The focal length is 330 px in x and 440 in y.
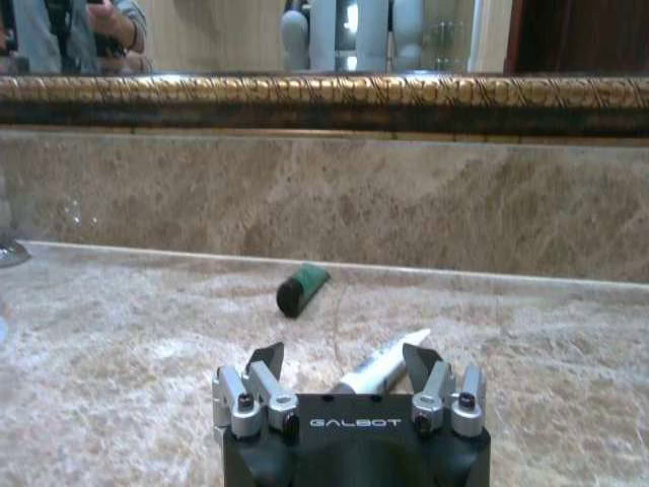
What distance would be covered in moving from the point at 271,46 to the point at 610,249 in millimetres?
2661

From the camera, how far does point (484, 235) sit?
412 millimetres

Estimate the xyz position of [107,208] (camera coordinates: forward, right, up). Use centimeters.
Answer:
(47.0, -31.3, 4.4)

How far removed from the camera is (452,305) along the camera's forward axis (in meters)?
0.35

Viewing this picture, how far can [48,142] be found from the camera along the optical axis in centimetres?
46.2

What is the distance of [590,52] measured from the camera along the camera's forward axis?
3.569 ft

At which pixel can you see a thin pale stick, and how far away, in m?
(336, 322), 0.323 m

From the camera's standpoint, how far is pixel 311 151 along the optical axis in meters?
0.42

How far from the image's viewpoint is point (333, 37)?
1.15 metres

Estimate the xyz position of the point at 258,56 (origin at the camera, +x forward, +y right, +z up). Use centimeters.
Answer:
(265.0, -55.7, 116.1)

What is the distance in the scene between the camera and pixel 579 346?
0.29m

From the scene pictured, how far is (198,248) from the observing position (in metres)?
0.46

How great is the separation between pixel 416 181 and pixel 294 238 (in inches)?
6.52

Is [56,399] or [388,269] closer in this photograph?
[56,399]

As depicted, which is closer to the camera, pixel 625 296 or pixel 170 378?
pixel 170 378

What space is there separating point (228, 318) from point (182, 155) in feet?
0.69

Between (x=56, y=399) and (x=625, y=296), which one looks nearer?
(x=56, y=399)

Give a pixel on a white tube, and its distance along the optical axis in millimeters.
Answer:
(383,365), 234 millimeters

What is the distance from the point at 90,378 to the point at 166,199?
0.25 metres
